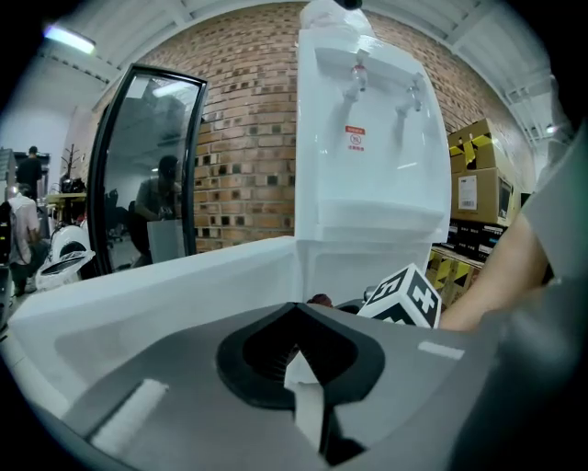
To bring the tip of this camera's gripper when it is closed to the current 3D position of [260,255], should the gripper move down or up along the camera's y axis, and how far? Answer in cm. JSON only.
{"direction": "up", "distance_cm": 3.2}

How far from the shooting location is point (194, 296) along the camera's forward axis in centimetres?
8.8

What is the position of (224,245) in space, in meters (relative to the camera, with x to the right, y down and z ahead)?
(-0.332, 0.052, 0.639)

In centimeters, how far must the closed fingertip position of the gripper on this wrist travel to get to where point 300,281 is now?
10.9

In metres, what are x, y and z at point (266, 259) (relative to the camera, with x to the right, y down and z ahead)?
(-0.028, 0.028, 0.151)

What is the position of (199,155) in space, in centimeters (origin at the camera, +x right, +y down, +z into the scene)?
(-46.4, -39.9, 56.2)

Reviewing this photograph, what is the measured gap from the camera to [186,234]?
0.46 metres

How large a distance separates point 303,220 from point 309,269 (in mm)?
94

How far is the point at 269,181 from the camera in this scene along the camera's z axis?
0.57 meters

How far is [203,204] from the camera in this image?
608mm

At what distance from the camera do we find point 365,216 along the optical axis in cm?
16.4

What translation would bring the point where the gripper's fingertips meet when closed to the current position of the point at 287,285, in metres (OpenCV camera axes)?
(-0.016, 0.022, 0.088)

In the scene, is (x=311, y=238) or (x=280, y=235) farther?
(x=280, y=235)

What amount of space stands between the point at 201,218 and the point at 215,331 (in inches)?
27.91

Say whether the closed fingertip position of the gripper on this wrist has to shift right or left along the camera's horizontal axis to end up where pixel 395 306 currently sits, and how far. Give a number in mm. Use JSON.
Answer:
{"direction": "right", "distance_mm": 90}

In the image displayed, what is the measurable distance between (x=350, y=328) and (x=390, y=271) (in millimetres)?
235

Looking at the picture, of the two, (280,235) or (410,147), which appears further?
(280,235)

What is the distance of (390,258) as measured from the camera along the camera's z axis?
0.23 meters

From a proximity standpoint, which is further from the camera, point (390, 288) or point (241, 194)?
point (241, 194)

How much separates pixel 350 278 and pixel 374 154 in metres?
0.22

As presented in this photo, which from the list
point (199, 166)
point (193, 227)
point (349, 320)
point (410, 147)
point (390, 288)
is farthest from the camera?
point (199, 166)

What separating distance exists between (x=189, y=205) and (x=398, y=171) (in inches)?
24.47

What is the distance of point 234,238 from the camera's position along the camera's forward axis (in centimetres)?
63.0

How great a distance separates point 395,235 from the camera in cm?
17.7

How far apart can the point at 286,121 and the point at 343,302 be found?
70.1cm

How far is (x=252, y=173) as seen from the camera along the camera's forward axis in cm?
57.1

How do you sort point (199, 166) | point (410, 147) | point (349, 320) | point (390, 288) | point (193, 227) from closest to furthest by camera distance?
point (349, 320) < point (390, 288) < point (410, 147) < point (193, 227) < point (199, 166)
